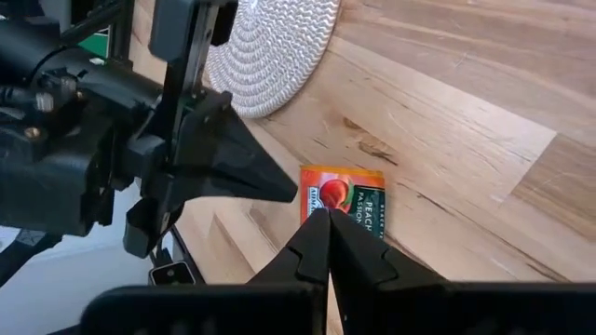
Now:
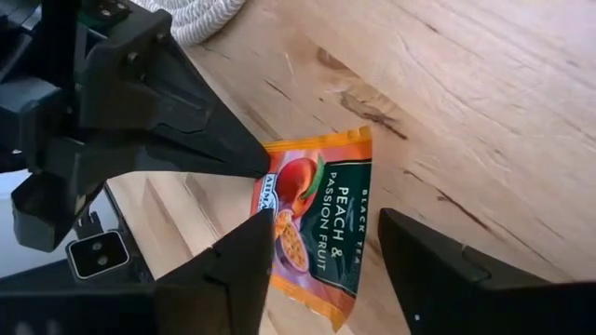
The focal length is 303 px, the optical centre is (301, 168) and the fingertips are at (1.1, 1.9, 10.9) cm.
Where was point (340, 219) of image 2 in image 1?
[368, 220]
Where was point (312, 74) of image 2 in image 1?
[341, 133]
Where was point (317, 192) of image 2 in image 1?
[351, 203]
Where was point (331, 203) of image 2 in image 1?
[362, 210]
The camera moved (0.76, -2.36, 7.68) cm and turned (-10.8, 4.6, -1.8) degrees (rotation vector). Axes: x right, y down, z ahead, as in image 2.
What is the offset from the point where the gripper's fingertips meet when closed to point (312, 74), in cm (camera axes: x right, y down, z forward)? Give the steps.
Same point in image 1: (341, 133)
Lens distortion: small
Corrected for the turn = (341, 133) rotated by (10.8, -4.6, 1.8) degrees = (320, 75)
Shift in x = 320 - 312 = 8 px, too small to triangulate
Estimated depth: about 12.2 cm
Right of the camera = (x - centre x) * depth / focal length = (312 - 301) * 12.2 / 303 = 0.4 cm
Down from the camera = (y - centre y) * depth / focal length = (74 - 168) * 12.2 / 303 = -3.8 cm
From the fingertips = (right, down, depth) - fingertips = (0.4, -3.8, 12.2) - (1.1, 1.9, 10.9) = (-0.7, -5.7, 1.3) cm
Would closing now pinch that exact spot? no
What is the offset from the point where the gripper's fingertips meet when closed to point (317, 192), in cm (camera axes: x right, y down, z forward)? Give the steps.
Same point in image 1: (351, 203)
Lens distortion: small
Corrected for the turn = (351, 203) rotated by (10.8, -4.6, 1.8) degrees = (326, 147)
Shift in y = 147 - 192 = -45 px
Pixels from centre = 147 - 168 = -21 px
Depth = (focal length * move down - pixels from centre * move ahead) / shift = (303 * (-2.36) - (-21) * 7.68) / (-45) = (-715.08 - (-161.28)) / (-45) = -553.8 / (-45) = 12.3 cm
Right of the camera = (x - centre x) * depth / focal length = (317 - 301) * 12.3 / 303 = 0.6 cm
Down from the camera = (y - centre y) * depth / focal length = (192 - 168) * 12.3 / 303 = 1.0 cm
From the fingertips = (right, down, depth) - fingertips = (0.6, 1.0, 12.3) - (1.1, 1.9, 10.9) = (-0.5, -0.9, 1.4) cm
Would closing now pinch that exact spot? no
